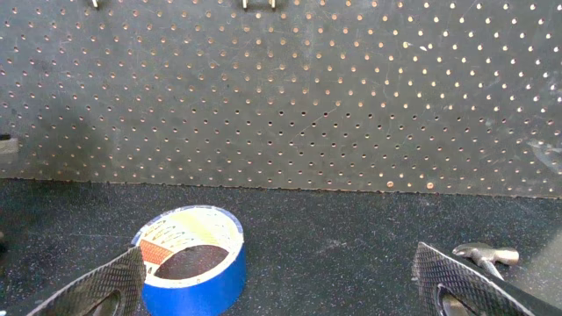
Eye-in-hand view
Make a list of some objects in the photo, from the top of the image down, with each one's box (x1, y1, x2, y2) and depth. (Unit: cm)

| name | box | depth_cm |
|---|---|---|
| blue tape roll | [133, 205, 246, 316] | 21.8 |
| metal hammer | [452, 242, 519, 280] | 27.9 |

